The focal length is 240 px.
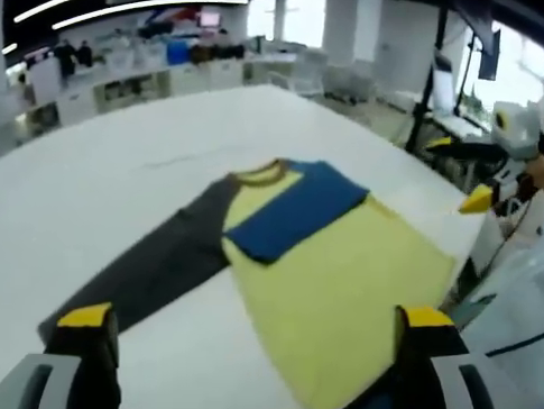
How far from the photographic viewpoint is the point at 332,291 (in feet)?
1.004

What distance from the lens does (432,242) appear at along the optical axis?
39.4 centimetres

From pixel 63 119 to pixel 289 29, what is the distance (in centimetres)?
559.9

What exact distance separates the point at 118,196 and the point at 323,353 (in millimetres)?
458

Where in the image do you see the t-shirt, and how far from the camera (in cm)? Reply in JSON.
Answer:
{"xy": [334, 271], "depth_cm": 33.3}

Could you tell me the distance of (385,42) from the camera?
3.612m

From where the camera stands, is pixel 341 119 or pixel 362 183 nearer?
pixel 362 183

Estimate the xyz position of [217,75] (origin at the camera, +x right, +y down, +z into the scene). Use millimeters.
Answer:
(-541, -1322, 2145)

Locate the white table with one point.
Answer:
(20, 248)

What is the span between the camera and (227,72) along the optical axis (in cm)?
218.4

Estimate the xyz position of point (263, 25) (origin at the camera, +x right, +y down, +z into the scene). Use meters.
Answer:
(-0.139, -4.810, 5.088)

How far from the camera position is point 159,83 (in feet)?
7.886

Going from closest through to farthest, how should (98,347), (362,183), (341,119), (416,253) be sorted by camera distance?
1. (98,347)
2. (416,253)
3. (362,183)
4. (341,119)

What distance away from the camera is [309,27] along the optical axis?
444.2cm

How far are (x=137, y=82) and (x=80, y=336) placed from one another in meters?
4.798

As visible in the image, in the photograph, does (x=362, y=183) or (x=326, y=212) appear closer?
(x=326, y=212)

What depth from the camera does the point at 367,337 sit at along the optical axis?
0.830ft

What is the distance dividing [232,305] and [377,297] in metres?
0.203

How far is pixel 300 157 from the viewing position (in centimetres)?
58.2
